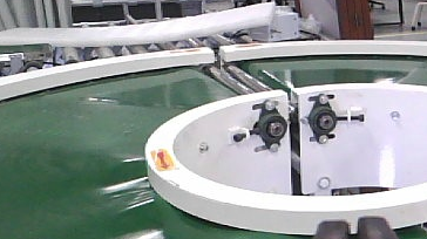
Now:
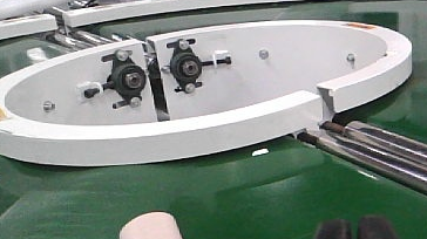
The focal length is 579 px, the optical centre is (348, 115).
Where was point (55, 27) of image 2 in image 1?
[212, 61]
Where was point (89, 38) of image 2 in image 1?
[239, 75]
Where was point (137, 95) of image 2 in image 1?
[277, 142]
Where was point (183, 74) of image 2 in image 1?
[319, 127]
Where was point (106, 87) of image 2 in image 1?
[252, 132]
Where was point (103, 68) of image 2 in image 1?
[252, 115]
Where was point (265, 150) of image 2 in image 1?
hidden
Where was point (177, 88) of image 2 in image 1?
[312, 138]
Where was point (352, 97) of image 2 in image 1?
out of view
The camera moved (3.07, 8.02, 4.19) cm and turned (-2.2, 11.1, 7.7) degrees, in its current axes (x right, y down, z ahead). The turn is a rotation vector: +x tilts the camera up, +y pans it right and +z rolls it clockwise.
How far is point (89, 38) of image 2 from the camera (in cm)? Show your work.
Same point in image 1: (239, 75)
Lens distortion: small
Corrected for the turn = (239, 75) rotated by (2.2, -11.1, -7.7) degrees = (110, 73)
Shift in y = 73 - 38 = 35 px
Pixels from centre = 73 - 115 = -42 px
Depth = (focal length * move down - pixels from centre * move ahead) / shift = (579 * 8.02 - (-42) * 4.19) / 35 = (4643.58 - (-175.98)) / 35 = 4819.56 / 35 = 137.7 cm
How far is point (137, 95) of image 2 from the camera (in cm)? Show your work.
Same point in image 1: (277, 142)
Lens distortion: small
Corrected for the turn = (277, 142) rotated by (2.2, -11.1, -7.7) degrees = (162, 138)
Shift in y = 138 - 95 = 43 px
Pixels from centre = 138 - 115 = 23 px
Depth = (focal length * move down - pixels from centre * move ahead) / shift = (579 * 8.02 - 23 * 4.19) / 43 = (4643.58 - 96.37) / 43 = 4547.21 / 43 = 105.7 cm
